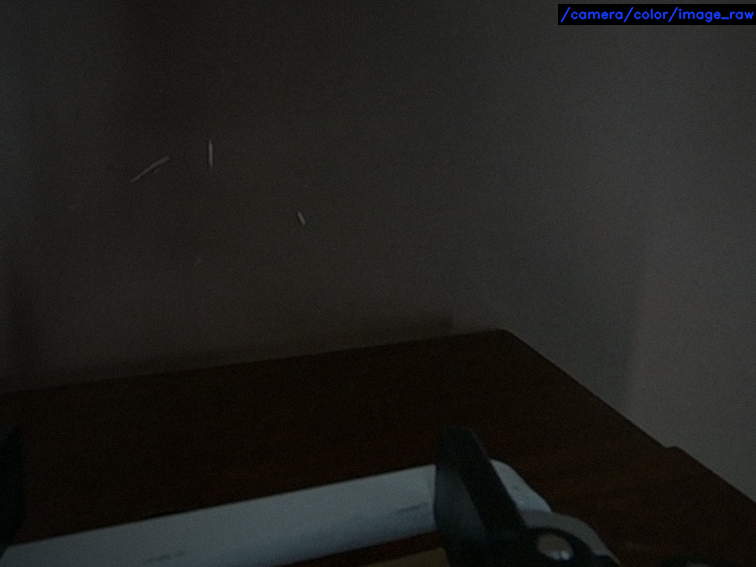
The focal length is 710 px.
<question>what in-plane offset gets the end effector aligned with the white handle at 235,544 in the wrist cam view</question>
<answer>right by 0.2 cm, down by 1.8 cm</answer>
